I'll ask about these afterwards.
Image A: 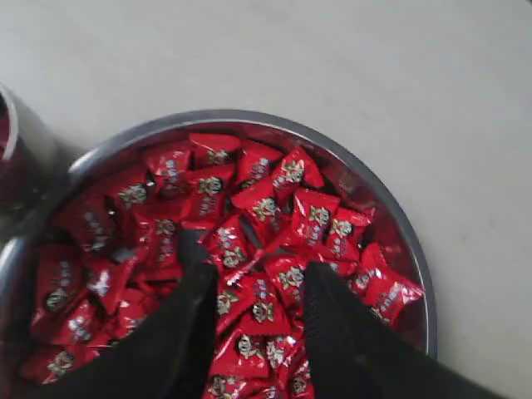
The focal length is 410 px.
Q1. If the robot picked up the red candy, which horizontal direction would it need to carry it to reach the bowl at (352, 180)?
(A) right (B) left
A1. A

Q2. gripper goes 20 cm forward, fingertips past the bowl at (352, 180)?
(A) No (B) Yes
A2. B

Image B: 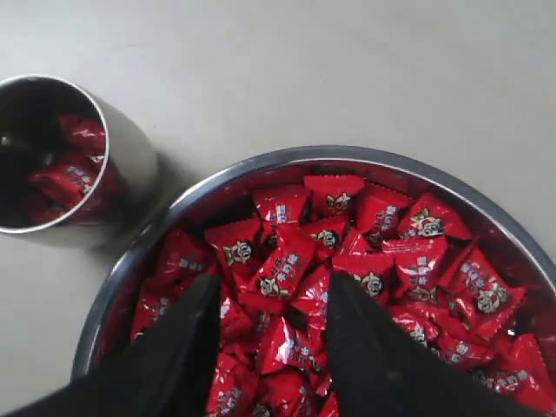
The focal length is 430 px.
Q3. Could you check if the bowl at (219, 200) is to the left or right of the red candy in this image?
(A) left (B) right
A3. A

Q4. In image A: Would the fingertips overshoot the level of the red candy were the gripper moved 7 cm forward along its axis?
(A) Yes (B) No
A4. B

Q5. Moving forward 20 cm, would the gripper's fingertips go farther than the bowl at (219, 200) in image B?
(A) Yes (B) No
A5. A

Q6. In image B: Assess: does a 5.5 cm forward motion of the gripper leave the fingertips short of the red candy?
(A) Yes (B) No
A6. A

